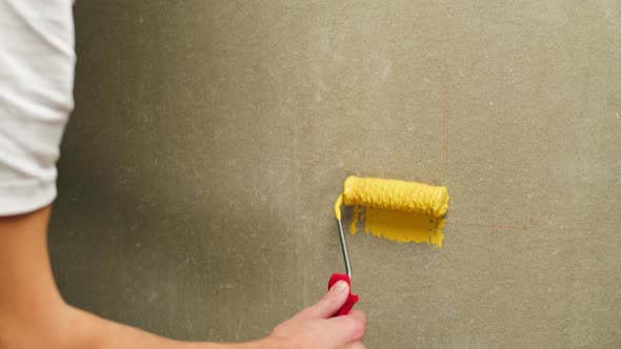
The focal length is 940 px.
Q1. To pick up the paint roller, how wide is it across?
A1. 10.8 cm

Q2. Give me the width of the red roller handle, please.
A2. 3.0 cm

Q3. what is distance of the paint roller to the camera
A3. 109.5 cm

